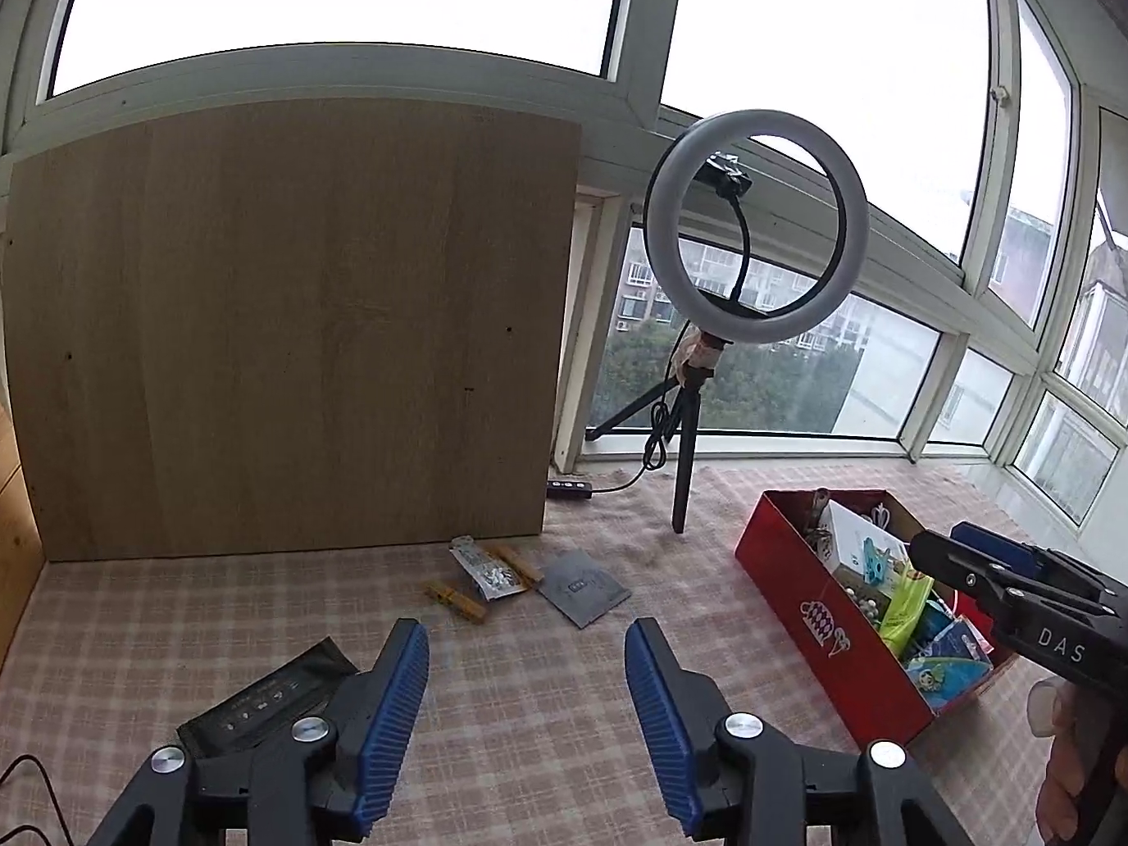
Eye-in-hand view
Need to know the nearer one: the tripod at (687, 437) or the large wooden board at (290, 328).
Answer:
The large wooden board
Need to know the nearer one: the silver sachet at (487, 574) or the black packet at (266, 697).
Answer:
The black packet
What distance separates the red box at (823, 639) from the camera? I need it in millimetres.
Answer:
396 mm
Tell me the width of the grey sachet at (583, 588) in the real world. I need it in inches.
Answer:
2.9 in
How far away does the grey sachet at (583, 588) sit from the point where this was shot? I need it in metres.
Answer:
0.458 m
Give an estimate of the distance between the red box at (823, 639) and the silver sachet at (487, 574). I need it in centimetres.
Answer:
31.9 cm
